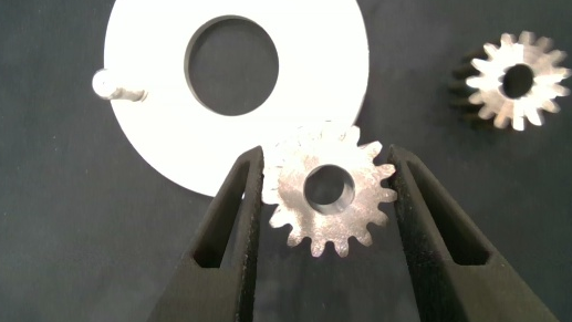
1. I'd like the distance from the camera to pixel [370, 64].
Roughly 184 mm.
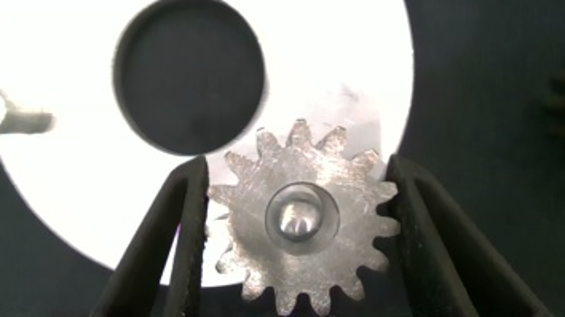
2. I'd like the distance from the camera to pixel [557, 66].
Roughly 167 mm.
